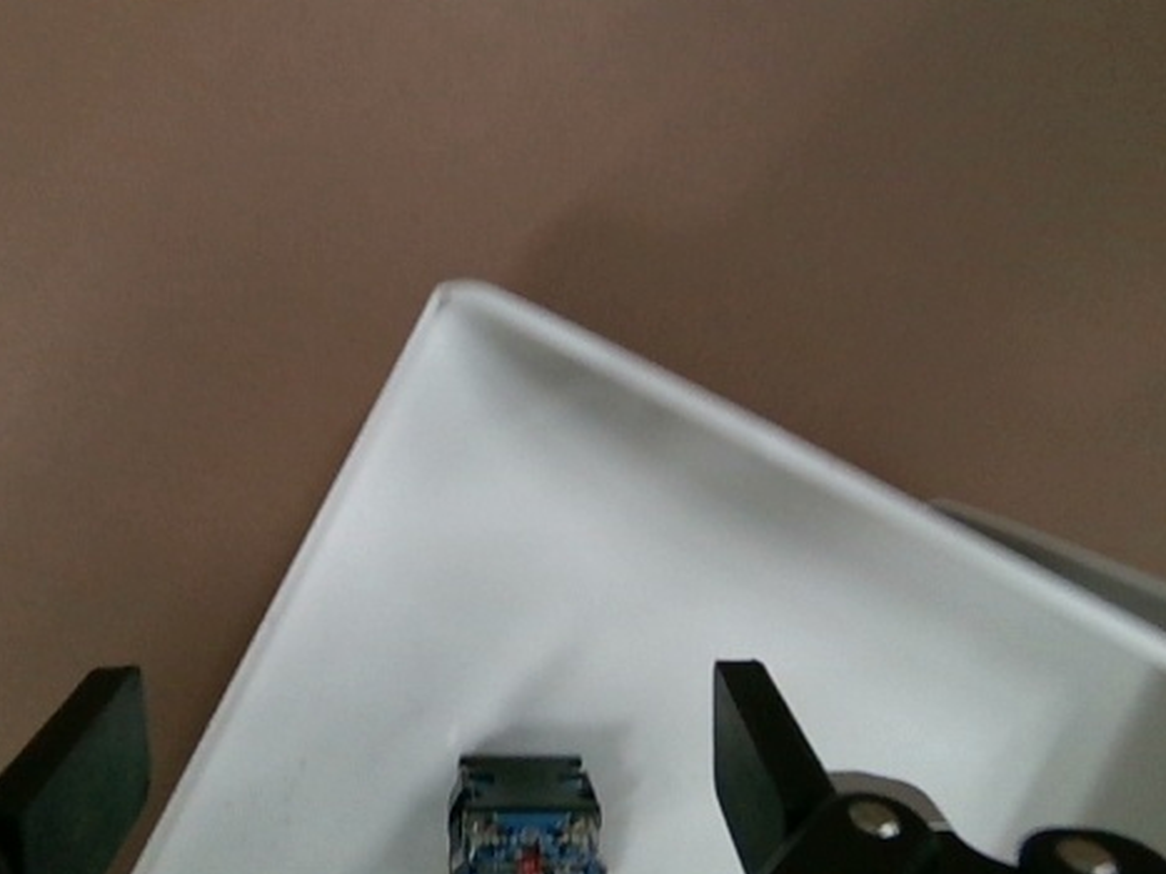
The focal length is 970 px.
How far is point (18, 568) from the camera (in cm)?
30.0
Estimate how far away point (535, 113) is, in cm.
31.2
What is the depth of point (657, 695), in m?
0.31
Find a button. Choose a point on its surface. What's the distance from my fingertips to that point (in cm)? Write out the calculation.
Where the fingertips would meet: pixel (429, 677), depth ≈ 16.4 cm
Button: pixel (525, 850), depth ≈ 27.2 cm
Ahead = object depth − fingertip depth = 27.2 − 16.4 = 10.8 cm
Right of the fingertips ≈ 2.0 cm
Down from the fingertips ≈ 8.9 cm
Distance = √(ahead² + right² + down²) = √(10.8² + 2.0² + 8.9²) = 14.1 cm
